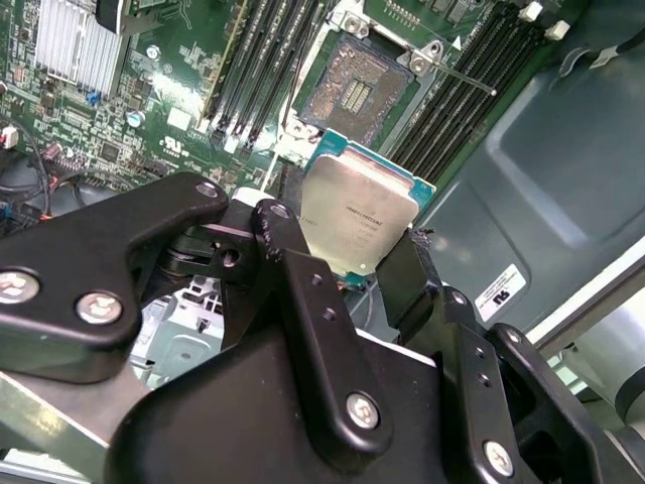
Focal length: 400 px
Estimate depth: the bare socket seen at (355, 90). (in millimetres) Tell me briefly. The distance between the lens and the bare socket seen at (355, 90) is 250 millimetres.
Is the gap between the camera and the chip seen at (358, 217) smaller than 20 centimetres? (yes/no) Yes
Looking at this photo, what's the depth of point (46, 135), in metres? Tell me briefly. Seen from the camera, point (46, 135) lies at a depth of 0.268 metres.
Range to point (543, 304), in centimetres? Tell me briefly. The distance between the lens and point (543, 304) is 17.2 centimetres.
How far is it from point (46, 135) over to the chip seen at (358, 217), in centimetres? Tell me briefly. The vector from point (46, 135) to the chip seen at (358, 217) has a length of 24.3 centimetres.
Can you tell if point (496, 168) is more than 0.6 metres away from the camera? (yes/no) No
